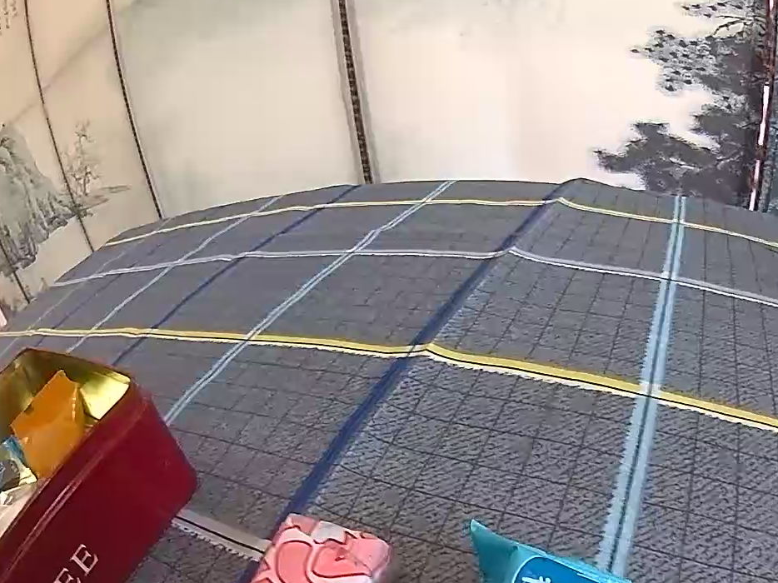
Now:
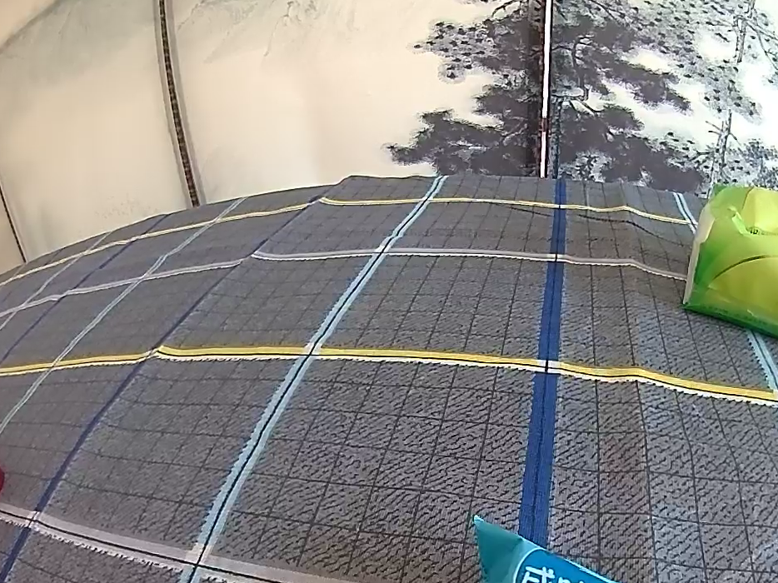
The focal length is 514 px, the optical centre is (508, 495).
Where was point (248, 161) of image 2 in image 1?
[436, 145]
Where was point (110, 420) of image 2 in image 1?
[378, 431]
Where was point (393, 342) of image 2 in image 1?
[739, 401]
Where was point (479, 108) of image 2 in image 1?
[696, 127]
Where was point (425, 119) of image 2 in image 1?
[638, 129]
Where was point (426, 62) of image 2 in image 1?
[644, 69]
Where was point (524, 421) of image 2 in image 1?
out of view
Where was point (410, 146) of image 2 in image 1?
[619, 154]
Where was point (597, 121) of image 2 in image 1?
out of view
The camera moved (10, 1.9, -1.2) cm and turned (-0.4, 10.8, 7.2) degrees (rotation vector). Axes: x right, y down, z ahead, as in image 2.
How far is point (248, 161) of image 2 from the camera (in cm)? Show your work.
Same point in image 1: (436, 145)
Lens distortion: too large to triangulate
Estimated depth ≈ 50.6 cm
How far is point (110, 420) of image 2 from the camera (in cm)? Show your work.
Same point in image 1: (378, 431)
Lens distortion: too large to triangulate
Estimated depth ≈ 18.2 cm
